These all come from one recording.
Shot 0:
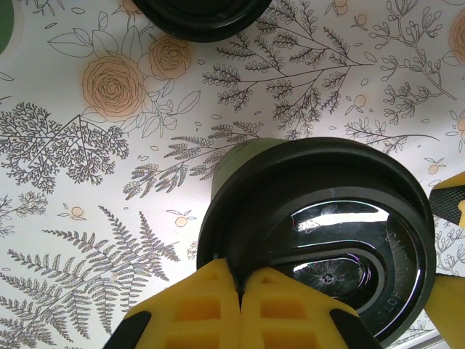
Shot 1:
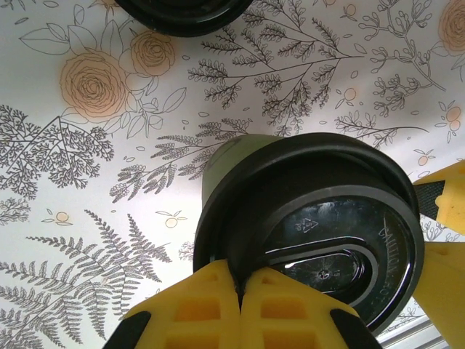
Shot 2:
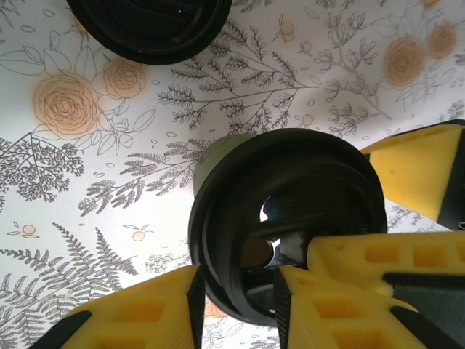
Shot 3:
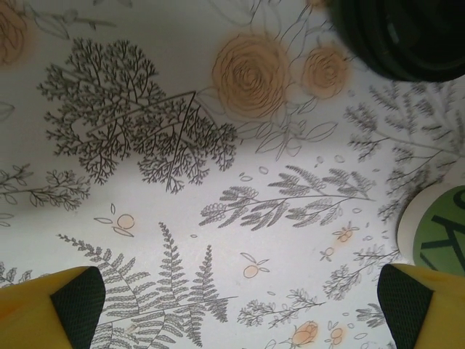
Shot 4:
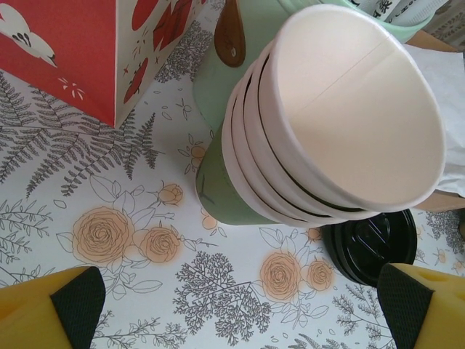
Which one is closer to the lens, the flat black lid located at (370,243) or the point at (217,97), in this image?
The point at (217,97)
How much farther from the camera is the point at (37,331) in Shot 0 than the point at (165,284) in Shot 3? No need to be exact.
74 mm
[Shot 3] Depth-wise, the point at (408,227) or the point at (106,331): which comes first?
The point at (106,331)
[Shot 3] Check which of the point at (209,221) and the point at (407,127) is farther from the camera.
The point at (407,127)
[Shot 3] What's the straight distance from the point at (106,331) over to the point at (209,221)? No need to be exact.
About 75 mm
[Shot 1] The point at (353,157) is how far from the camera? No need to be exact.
About 94 mm
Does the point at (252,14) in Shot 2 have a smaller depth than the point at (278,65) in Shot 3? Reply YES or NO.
NO
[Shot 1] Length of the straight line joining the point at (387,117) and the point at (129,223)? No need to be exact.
About 209 mm
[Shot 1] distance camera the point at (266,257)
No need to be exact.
About 86 mm
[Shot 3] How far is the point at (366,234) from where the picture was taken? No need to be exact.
About 182 mm
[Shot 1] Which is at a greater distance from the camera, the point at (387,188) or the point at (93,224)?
The point at (93,224)
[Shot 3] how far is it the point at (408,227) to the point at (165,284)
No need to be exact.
About 154 mm
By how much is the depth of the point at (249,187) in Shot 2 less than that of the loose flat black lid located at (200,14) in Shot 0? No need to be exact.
64 mm
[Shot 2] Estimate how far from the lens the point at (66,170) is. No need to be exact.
About 193 mm
